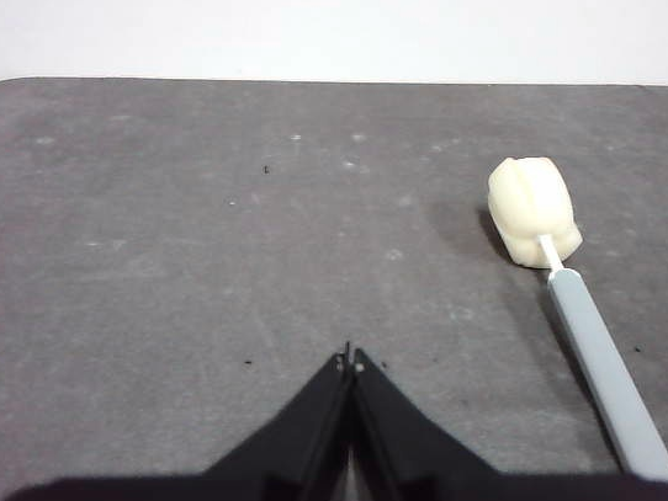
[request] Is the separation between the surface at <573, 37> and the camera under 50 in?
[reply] Yes
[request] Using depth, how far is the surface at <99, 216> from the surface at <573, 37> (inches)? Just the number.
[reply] 24.5
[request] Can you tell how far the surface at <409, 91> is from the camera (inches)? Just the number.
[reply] 28.2
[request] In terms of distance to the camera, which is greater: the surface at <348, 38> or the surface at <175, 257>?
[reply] surface at <348, 38>
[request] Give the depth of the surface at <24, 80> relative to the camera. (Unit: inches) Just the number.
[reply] 27.7
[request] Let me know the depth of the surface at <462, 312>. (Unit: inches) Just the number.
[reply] 13.3
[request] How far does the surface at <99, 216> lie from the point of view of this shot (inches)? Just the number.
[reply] 16.7
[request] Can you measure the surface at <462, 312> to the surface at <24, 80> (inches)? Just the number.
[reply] 25.0
